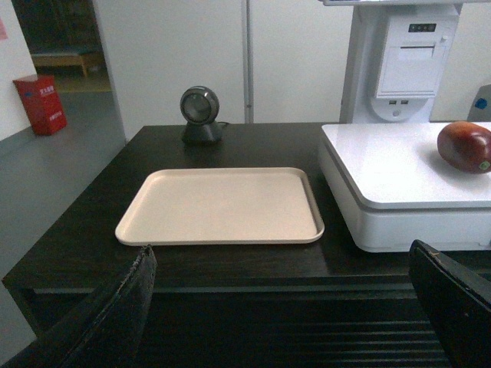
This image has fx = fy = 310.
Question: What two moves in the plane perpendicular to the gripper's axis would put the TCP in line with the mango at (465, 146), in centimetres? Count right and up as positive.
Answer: +26.0, -7.8

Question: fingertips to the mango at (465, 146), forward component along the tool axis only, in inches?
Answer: 11.2

